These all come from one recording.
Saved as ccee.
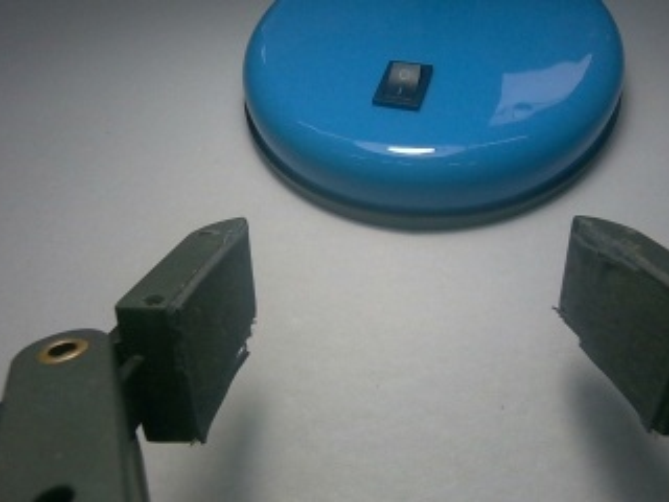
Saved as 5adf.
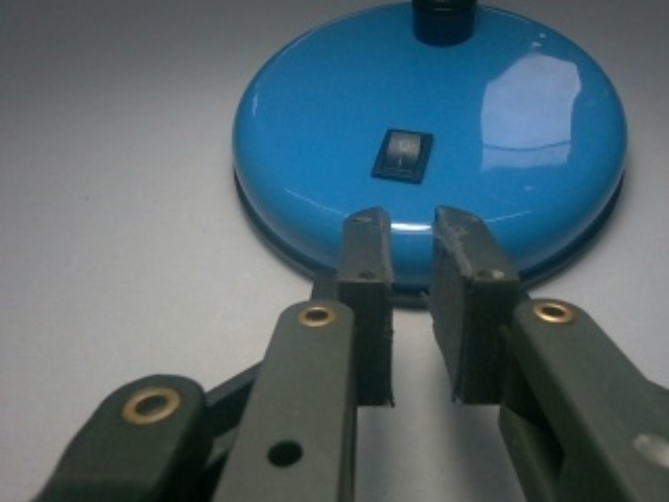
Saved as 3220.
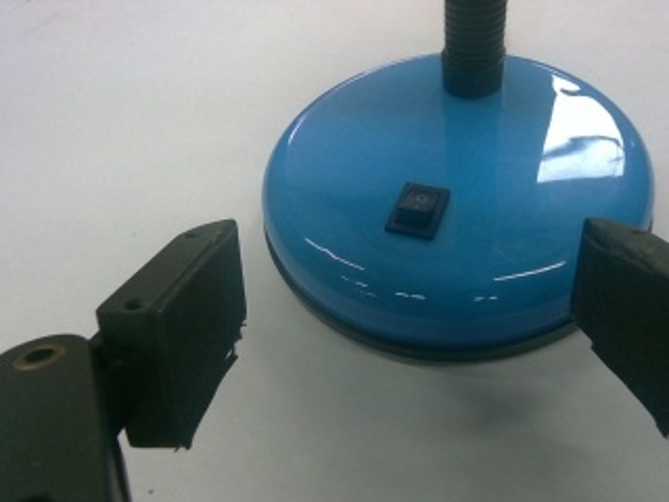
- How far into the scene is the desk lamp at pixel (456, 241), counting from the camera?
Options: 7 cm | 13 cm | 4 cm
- 13 cm
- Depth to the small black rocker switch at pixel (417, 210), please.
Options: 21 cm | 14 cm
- 14 cm
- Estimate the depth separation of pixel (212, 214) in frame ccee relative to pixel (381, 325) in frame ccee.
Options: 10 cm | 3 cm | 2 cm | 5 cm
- 3 cm
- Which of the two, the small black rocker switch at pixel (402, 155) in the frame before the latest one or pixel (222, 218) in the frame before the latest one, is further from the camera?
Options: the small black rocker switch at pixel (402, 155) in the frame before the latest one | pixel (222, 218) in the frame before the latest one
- pixel (222, 218) in the frame before the latest one
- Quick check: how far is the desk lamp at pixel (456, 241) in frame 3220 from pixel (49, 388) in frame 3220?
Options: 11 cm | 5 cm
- 11 cm
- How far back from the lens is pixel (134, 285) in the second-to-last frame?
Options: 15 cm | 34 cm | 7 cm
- 15 cm
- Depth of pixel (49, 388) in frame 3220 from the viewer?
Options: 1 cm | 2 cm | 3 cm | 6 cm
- 6 cm
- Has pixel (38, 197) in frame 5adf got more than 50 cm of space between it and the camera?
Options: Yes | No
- No
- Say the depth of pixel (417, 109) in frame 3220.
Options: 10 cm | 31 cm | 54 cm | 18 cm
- 18 cm
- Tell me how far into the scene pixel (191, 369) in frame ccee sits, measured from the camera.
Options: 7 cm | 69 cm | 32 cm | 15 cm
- 7 cm
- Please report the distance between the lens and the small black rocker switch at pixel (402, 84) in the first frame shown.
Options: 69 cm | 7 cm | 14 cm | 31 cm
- 14 cm
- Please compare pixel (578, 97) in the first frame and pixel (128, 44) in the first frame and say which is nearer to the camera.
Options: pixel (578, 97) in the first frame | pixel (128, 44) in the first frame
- pixel (578, 97) in the first frame
